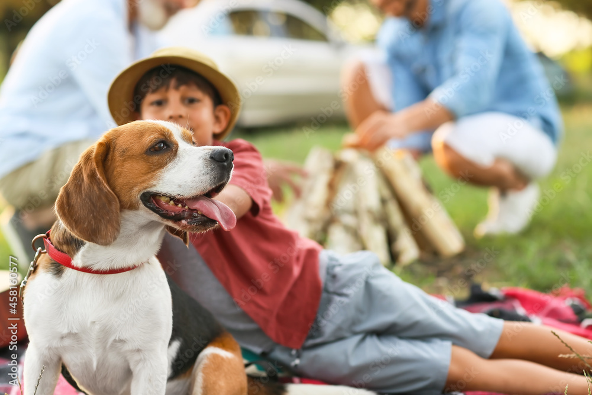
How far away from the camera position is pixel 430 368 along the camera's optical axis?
2.29 metres

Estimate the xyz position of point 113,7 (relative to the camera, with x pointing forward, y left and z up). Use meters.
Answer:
(3.56, 1.20, 1.25)

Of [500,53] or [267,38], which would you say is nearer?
[500,53]

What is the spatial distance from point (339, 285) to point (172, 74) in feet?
3.79

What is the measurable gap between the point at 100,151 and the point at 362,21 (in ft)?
73.1

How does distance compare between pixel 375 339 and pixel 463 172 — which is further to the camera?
pixel 463 172

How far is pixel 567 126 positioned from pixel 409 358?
35.0 feet

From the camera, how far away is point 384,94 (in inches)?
211

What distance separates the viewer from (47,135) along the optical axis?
11.6 ft

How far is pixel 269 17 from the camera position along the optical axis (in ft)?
34.1

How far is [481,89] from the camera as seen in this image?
14.2 feet

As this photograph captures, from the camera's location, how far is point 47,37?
3.48m

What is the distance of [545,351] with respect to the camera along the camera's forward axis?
7.93 feet

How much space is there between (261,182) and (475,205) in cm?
416

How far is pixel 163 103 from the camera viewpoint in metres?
2.23

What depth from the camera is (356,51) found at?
10.9m

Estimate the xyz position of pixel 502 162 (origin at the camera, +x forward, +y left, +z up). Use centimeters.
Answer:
(463, -177, 30)

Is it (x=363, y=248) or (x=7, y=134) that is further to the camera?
(x=363, y=248)

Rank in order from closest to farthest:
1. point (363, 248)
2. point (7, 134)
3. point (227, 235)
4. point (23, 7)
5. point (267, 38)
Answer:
point (227, 235) → point (7, 134) → point (363, 248) → point (267, 38) → point (23, 7)

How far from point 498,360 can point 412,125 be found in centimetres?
227

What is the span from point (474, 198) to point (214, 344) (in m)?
4.82

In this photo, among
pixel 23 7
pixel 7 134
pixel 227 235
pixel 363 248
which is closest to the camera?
pixel 227 235

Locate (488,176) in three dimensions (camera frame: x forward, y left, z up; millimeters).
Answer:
(4676, -1670, 185)
